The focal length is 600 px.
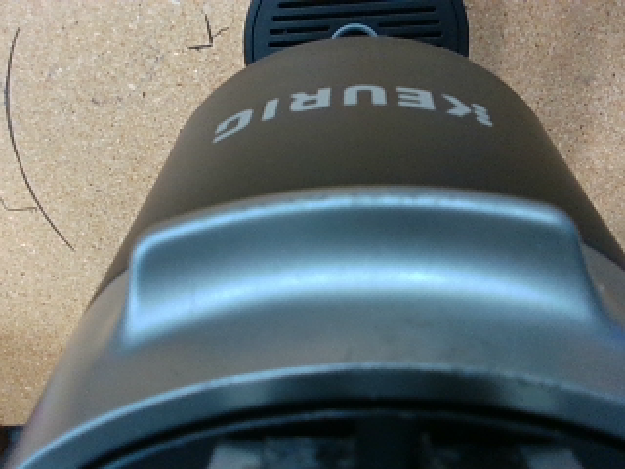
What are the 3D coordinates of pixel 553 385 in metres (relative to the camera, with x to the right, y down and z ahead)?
(0.024, 0.016, 0.062)

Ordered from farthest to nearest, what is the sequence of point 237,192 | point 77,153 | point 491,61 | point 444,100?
point 77,153
point 491,61
point 444,100
point 237,192

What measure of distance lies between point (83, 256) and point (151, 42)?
0.578 feet

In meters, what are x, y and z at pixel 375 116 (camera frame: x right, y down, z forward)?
(0.010, -0.021, 0.109)

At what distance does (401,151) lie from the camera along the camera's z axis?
98 mm

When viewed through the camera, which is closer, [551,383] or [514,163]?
[551,383]

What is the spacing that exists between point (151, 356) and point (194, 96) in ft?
1.051

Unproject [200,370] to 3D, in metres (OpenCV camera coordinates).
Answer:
(-0.013, 0.014, 0.063)

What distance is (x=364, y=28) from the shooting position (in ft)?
1.017

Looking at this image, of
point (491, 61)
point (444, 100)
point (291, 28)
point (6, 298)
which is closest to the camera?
point (444, 100)

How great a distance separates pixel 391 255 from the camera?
68 mm

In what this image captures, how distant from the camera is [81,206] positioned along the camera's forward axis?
416 mm

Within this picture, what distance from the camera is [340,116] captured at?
0.360 ft

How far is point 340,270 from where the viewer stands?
0.068 metres

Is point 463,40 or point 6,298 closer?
point 463,40

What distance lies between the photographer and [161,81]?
362mm

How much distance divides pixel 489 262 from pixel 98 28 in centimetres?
33.7

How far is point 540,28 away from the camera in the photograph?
33.7 centimetres

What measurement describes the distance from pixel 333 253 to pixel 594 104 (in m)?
0.344

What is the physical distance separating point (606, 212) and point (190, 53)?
11.34 inches

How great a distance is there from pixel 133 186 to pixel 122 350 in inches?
13.94

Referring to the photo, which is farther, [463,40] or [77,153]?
[77,153]

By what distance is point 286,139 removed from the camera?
4.19 inches
